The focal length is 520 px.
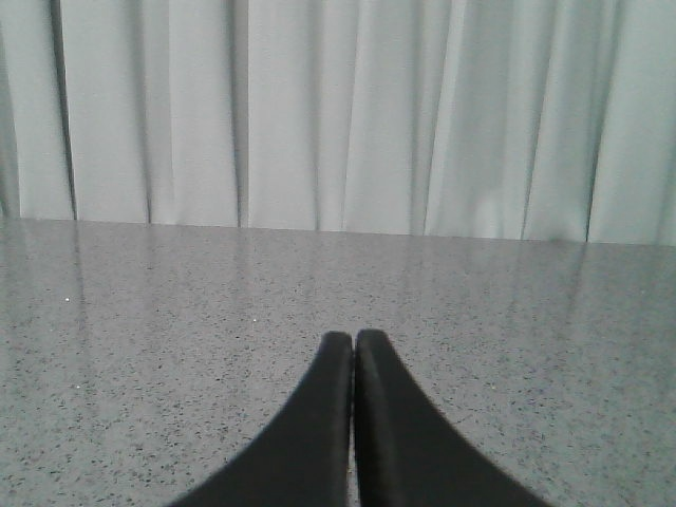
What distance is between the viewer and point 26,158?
0.76 metres

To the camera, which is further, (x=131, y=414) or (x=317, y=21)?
(x=317, y=21)

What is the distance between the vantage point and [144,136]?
75.8 centimetres

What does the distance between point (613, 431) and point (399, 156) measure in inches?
18.75

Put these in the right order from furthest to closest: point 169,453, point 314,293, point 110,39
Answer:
1. point 110,39
2. point 314,293
3. point 169,453

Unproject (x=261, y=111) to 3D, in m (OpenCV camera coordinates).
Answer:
(-0.091, -0.167, 0.728)

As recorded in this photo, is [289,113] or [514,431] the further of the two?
[289,113]

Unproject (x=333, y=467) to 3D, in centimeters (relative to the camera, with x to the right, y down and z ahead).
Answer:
(0.1, 3.0, 6.8)

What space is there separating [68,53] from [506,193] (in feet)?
2.11

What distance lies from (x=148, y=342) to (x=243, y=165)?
1.244ft

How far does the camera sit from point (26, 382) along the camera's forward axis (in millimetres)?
366

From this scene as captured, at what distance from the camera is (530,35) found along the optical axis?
0.70 m

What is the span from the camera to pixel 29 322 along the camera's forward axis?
1.495 feet

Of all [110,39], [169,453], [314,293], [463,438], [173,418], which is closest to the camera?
[463,438]

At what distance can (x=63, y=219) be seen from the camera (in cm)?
77.9

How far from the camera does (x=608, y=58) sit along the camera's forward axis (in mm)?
713

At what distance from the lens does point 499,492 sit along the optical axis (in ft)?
0.21

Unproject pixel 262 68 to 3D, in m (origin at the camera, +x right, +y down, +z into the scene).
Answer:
(-0.088, -0.222, 0.714)

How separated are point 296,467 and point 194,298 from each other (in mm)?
467

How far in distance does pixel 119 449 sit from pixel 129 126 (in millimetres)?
545

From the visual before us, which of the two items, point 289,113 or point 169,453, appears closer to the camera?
point 169,453

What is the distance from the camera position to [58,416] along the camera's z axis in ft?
1.08

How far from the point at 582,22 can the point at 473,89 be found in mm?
155
